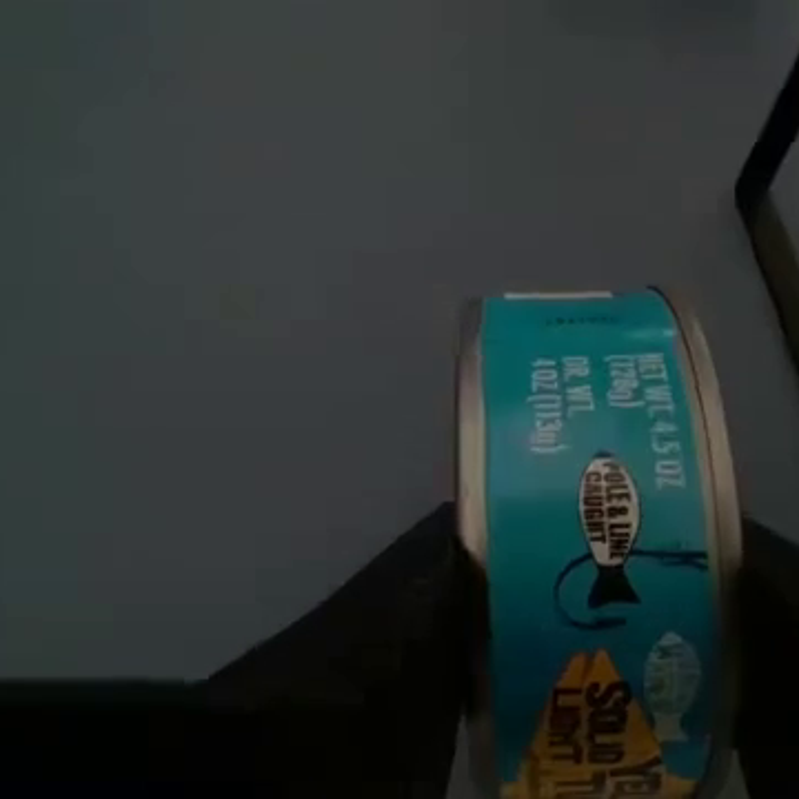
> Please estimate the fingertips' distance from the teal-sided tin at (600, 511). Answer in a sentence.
From the end effector fingertips to the teal-sided tin at (600, 511) it is 26 millimeters.
